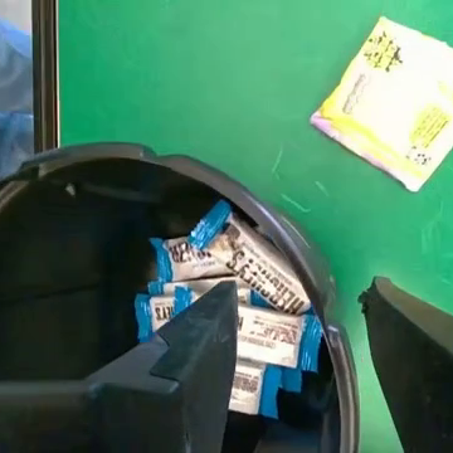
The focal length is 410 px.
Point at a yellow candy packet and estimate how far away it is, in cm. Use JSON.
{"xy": [404, 105], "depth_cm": 23.5}
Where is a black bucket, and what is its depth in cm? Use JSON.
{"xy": [43, 269], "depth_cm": 21.7}
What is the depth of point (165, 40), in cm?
27.9
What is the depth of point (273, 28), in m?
0.260
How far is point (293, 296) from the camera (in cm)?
24.6
